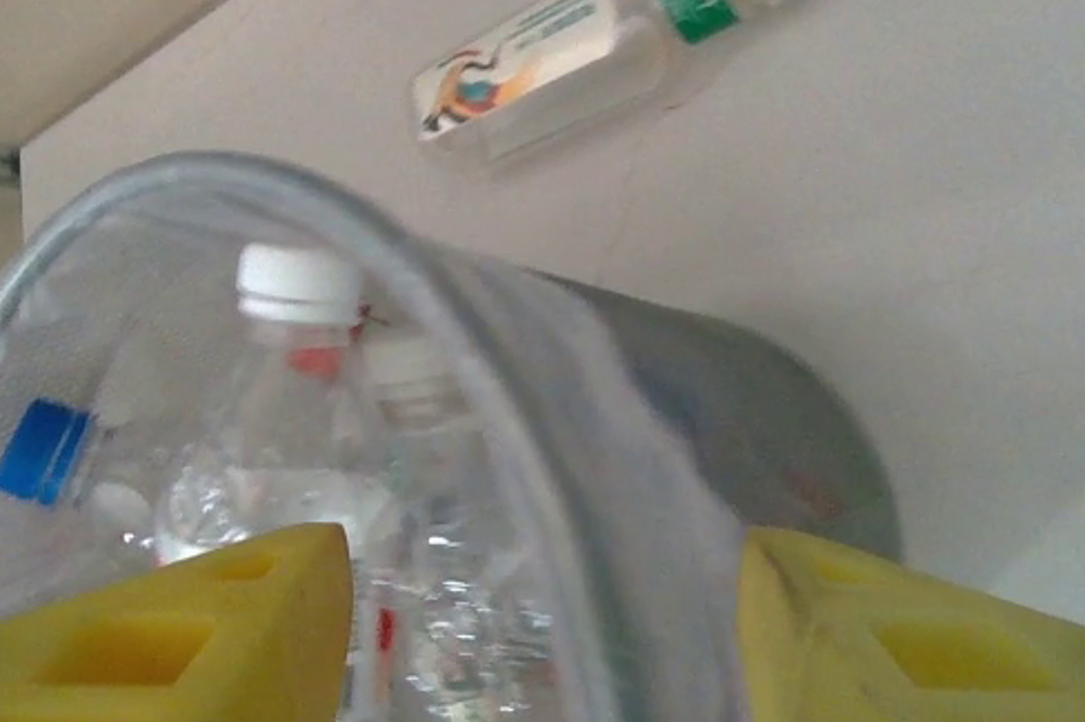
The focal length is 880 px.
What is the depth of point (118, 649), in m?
0.072
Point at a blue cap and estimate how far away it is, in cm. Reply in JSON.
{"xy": [38, 460], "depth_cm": 26.1}
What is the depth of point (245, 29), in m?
0.659
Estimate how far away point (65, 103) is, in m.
0.821
